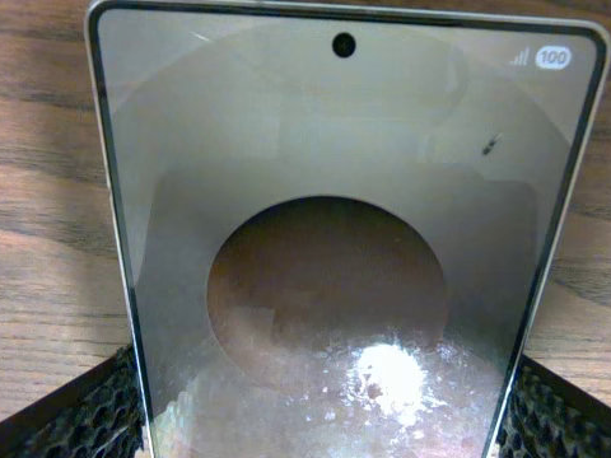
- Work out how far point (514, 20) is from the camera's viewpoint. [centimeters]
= 6.5
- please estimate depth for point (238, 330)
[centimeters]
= 9.0
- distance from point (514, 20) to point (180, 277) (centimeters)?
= 7.6
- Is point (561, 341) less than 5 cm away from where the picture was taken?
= No.
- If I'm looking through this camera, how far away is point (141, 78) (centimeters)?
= 7.0
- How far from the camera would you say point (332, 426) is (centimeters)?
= 10.0
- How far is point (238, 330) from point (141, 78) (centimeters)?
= 5.3
